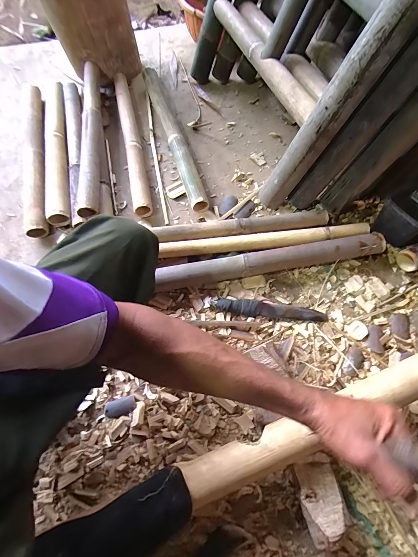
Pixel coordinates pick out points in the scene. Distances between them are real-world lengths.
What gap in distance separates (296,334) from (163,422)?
1.095 feet

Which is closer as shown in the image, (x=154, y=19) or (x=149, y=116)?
(x=149, y=116)

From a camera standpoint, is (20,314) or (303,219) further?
(303,219)

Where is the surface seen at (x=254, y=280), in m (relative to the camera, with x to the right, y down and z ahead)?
(0.116, 0.002, 0.664)

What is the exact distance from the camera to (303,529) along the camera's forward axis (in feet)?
1.640

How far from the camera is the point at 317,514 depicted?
1.516ft

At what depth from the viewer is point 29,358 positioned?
235 mm

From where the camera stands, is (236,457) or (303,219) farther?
(303,219)

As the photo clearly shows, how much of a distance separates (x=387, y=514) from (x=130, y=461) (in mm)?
481

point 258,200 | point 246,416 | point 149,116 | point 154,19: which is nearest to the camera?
point 246,416

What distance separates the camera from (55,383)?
0.417 m

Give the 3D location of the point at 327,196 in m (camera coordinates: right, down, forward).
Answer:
(0.321, -0.222, 0.688)

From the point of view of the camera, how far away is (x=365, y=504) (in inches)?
19.70

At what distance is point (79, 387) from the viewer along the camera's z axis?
435 millimetres

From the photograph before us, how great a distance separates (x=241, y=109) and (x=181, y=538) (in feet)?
3.678

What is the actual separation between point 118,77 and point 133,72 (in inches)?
2.83

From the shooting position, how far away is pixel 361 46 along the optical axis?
415 millimetres

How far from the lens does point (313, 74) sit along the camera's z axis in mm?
593

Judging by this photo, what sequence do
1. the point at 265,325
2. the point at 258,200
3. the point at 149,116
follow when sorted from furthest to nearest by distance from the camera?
the point at 149,116 → the point at 258,200 → the point at 265,325

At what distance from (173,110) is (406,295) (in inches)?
37.08

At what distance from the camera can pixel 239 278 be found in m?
0.669

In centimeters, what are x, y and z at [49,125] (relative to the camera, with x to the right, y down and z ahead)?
(-51.2, -50.1, 89.0)

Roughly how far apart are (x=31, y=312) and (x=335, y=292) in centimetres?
61.2
